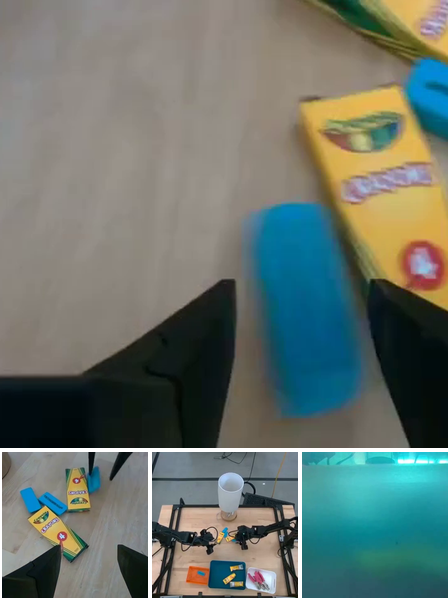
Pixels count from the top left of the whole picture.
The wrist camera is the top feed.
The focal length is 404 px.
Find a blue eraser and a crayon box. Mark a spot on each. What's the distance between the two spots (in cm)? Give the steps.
Blue eraser: pixel (297, 310), depth ~ 11.3 cm
Crayon box: pixel (403, 224), depth ~ 12.2 cm
Difference in the image plane ~ 4.1 cm
Depth difference = 12.2 - 11.3 = 0.9 cm
Straight-line distance = sqrt(difference in the image plane**2 + depth difference**2) = sqrt(4.1**2 + 0.9**2) = 4.2 cm
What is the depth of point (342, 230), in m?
0.131
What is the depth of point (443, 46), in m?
0.145
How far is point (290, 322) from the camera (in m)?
0.112
